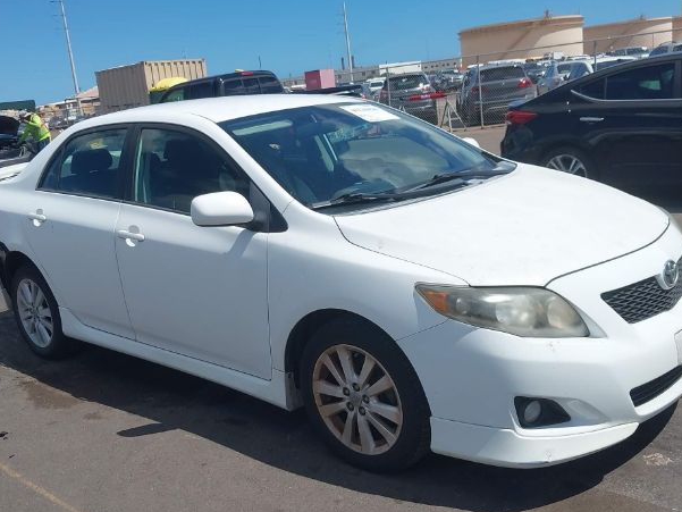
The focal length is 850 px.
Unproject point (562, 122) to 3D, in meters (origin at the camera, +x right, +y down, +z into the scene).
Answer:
(2.33, -1.41, 9.12)

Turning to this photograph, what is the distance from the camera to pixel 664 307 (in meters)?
3.59

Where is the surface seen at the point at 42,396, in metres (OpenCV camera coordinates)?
(-1.82, 0.86, 5.12)

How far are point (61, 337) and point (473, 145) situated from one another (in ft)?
9.51

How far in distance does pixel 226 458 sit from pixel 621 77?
6.51 metres

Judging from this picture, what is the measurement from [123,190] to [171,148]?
0.42 meters

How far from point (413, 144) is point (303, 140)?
70 centimetres

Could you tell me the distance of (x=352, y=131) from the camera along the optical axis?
4712mm

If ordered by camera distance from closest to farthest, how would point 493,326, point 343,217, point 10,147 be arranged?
point 493,326 → point 343,217 → point 10,147

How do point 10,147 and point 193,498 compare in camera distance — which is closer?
point 193,498

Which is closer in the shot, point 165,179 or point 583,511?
point 583,511

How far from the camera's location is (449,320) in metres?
3.30

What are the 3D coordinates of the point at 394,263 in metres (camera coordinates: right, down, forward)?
(0.22, 0.03, 3.50)

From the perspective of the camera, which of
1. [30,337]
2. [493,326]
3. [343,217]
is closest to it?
[493,326]

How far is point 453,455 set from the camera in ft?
11.2

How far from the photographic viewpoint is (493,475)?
3.70 m

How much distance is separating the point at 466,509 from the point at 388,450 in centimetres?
42

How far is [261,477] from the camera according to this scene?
12.7 ft

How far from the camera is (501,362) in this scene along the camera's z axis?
321 cm

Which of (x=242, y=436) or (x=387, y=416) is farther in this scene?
(x=242, y=436)

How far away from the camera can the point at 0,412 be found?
4941mm

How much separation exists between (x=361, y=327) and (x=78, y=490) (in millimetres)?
1545

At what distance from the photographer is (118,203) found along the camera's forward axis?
480 centimetres
